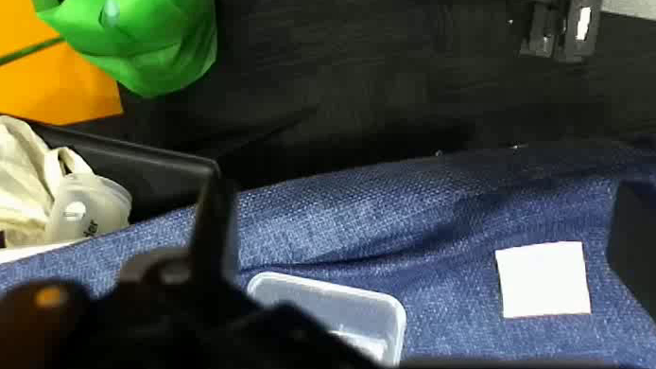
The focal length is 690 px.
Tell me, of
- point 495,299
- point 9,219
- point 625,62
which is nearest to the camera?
point 495,299

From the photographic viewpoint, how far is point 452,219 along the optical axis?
55.3 centimetres

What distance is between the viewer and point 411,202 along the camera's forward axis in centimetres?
55.6

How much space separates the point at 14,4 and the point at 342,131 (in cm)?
67.3

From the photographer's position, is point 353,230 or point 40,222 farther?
point 40,222

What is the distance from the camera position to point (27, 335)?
0.099 m

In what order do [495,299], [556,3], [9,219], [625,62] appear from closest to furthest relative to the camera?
[556,3]
[495,299]
[9,219]
[625,62]

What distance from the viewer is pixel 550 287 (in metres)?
0.555

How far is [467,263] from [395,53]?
2.496 feet

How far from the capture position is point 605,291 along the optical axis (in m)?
0.553

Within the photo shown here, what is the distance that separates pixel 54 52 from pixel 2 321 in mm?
1325

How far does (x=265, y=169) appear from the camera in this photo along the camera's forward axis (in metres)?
1.324

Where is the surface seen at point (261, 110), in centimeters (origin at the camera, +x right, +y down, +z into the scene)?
(-12.7, -14.1, 130.2)

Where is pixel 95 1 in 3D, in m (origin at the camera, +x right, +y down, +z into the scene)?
(-0.335, -0.264, 0.969)

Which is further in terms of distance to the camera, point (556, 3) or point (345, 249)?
point (345, 249)

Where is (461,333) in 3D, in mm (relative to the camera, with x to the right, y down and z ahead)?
(106, 118, 573)

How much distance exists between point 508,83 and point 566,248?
0.754 metres

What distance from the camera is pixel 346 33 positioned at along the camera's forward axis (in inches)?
49.51

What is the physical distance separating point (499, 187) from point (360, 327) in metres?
0.156

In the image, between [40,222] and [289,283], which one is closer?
[289,283]

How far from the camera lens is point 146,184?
2.877 feet

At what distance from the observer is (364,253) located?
22.44 inches

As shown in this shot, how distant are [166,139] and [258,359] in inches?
50.50
